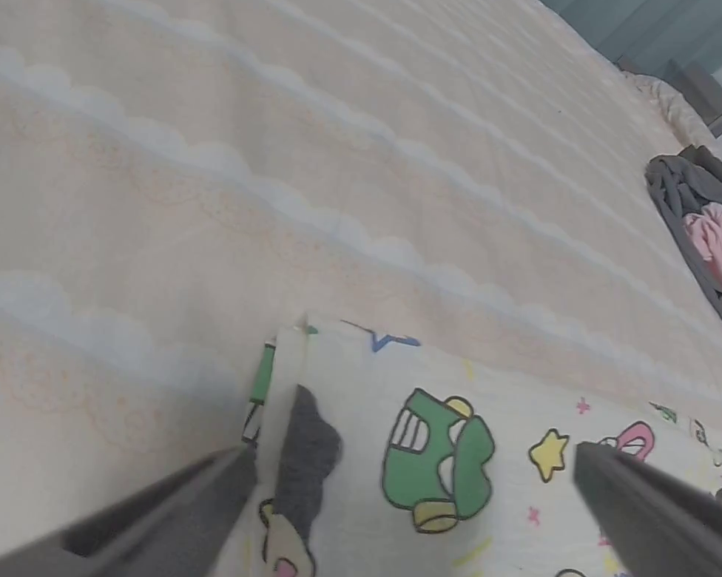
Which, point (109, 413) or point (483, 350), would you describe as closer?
point (109, 413)

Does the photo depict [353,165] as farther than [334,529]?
Yes

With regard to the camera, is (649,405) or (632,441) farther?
(649,405)

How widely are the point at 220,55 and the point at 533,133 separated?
0.262 meters

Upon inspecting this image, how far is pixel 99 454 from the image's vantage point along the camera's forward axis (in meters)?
0.088

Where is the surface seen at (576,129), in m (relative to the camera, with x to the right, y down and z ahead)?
(0.245, -0.183, 0.375)

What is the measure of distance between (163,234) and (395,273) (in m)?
0.090

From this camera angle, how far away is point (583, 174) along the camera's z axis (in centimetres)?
31.6

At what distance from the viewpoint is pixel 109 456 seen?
8.9 cm

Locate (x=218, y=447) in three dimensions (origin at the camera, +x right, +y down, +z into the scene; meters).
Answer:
(-0.041, 0.045, 0.103)

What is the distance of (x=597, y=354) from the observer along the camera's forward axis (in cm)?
20.0

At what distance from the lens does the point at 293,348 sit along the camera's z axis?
12.1cm

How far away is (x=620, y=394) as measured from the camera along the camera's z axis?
19.5 cm

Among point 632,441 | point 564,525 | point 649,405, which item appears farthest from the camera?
point 649,405

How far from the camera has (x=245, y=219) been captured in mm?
139

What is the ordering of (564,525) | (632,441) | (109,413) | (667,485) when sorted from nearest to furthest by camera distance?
(667,485), (109,413), (564,525), (632,441)

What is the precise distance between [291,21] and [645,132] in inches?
29.67

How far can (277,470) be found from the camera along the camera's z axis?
0.105 metres

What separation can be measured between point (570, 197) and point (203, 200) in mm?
270

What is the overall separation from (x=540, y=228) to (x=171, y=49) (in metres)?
0.235

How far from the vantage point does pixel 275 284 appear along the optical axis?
134 millimetres

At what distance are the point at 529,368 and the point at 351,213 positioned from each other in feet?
0.360

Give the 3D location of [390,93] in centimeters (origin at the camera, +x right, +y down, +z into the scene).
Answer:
(1.7, -12.2, 22.3)
